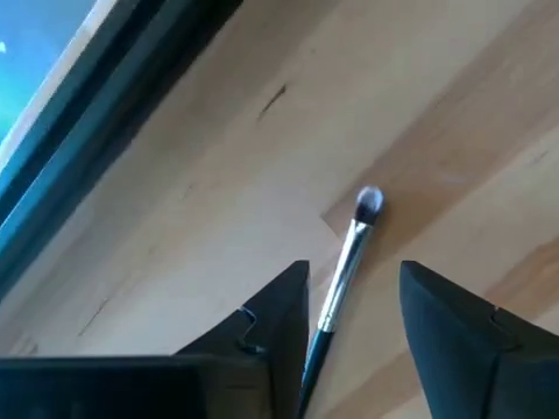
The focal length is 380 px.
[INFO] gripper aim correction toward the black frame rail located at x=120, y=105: Left 8.4 centimeters, up 4.4 centimeters.
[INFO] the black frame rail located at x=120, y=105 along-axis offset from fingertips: 4.5 centimeters.
